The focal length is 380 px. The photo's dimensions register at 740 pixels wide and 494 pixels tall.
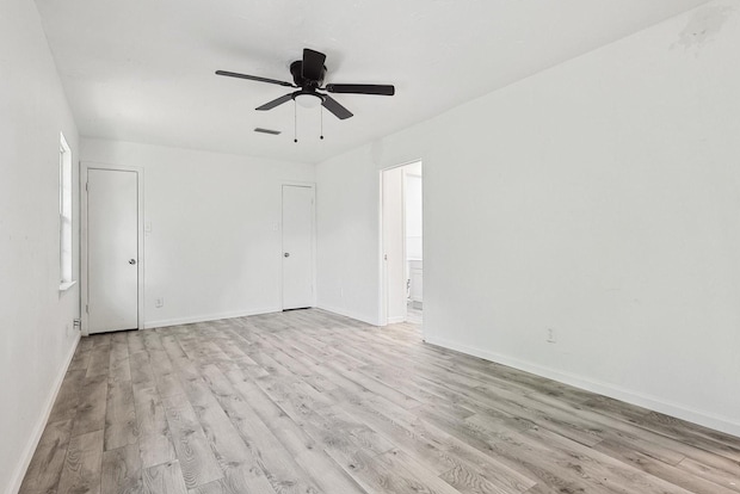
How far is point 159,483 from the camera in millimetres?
1818

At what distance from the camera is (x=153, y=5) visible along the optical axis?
2.24 m

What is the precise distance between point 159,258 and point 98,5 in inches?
147

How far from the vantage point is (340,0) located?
2208 mm

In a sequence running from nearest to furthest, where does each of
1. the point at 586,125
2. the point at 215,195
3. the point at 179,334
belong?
the point at 586,125 → the point at 179,334 → the point at 215,195

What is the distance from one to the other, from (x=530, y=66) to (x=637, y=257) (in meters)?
1.68

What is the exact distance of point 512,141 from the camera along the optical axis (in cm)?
342

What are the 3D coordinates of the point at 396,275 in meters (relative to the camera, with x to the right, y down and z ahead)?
(0.38, 0.39, 5.31)

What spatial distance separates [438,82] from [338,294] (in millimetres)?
3694

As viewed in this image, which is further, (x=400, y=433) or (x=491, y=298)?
(x=491, y=298)

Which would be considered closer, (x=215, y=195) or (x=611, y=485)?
(x=611, y=485)

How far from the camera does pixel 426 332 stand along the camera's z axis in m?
4.36

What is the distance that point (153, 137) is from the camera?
4974 millimetres

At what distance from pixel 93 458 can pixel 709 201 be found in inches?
151

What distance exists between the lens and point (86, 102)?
374 cm

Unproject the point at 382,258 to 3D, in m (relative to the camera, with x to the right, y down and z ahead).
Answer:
(0.17, 0.15, 5.14)

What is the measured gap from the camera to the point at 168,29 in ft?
8.17

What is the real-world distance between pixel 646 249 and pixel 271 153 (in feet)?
16.3

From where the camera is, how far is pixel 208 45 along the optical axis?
2.69 metres

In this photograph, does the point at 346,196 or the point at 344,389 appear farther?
the point at 346,196

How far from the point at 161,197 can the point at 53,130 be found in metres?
2.49

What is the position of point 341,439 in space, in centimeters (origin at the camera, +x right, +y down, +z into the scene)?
(-16, 112, 222)

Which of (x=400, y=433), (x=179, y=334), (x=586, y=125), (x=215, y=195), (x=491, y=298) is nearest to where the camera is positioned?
(x=400, y=433)
